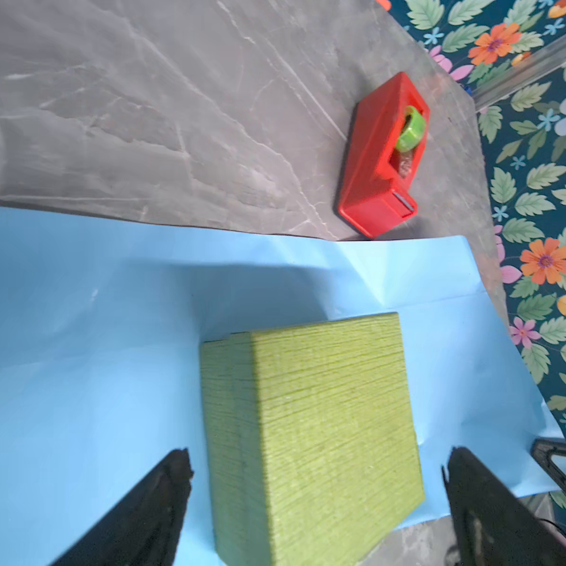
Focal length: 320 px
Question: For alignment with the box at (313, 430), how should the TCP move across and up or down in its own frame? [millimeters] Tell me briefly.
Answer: Go 3 millimetres left and 58 millimetres down.

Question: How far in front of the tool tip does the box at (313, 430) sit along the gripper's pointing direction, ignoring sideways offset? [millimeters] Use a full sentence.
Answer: For the fingertips to be even with the box, the arm must advance 62 millimetres.

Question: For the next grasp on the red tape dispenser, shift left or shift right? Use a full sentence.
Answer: The lateral correction needed for the red tape dispenser is to the right.

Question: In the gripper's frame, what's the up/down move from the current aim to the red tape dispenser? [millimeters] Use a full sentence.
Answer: To line the gripper up with the red tape dispenser in its own frame, it must move 53 millimetres up.

